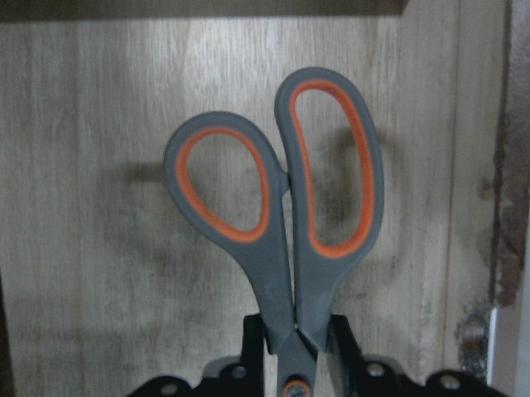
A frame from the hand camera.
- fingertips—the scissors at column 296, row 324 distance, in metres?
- 0.023 m.
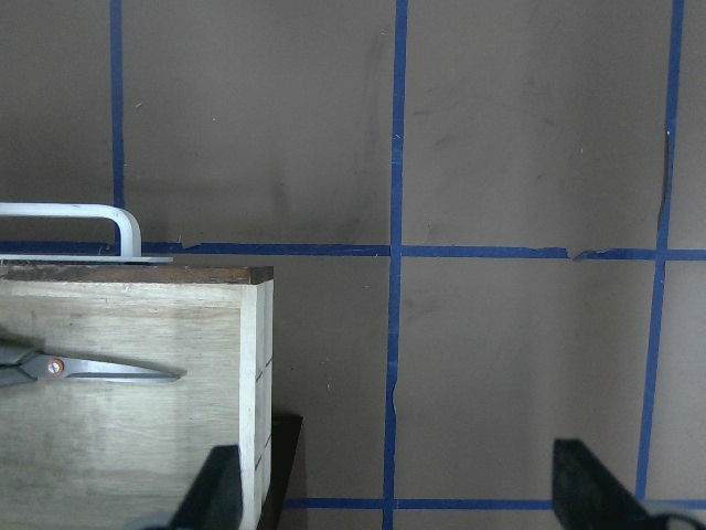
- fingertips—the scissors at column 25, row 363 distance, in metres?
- 0.288 m.
